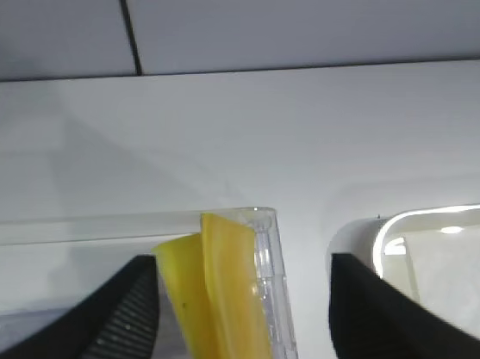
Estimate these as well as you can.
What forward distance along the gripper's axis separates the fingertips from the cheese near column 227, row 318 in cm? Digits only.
4.8
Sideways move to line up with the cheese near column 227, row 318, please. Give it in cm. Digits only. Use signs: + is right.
-0.7
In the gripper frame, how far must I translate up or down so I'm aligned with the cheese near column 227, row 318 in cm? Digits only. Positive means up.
-5.1
